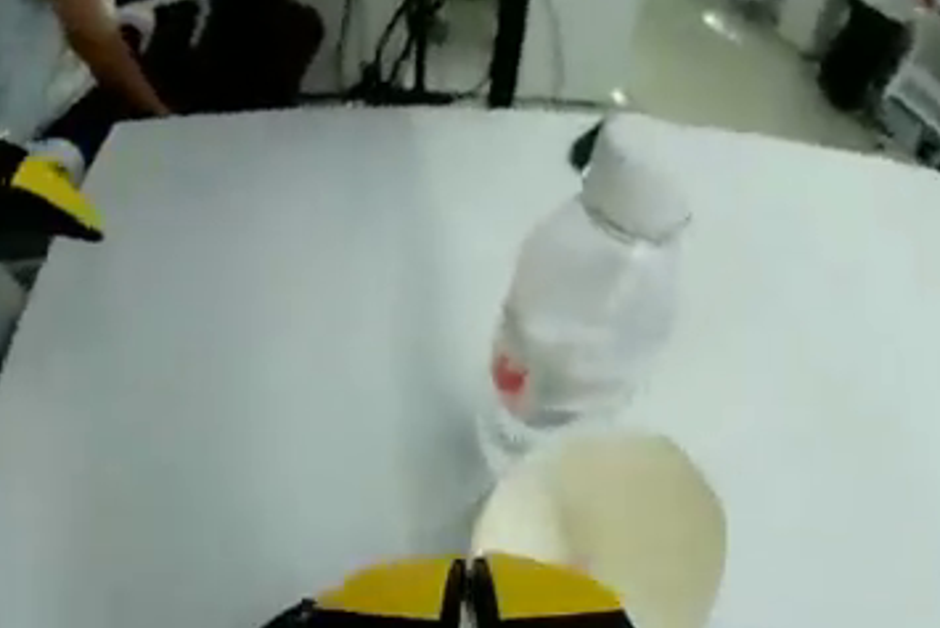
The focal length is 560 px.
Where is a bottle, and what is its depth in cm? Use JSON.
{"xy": [591, 303], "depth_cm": 16.2}
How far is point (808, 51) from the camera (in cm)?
281.7
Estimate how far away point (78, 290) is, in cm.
29.6
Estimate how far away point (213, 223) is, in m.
0.348
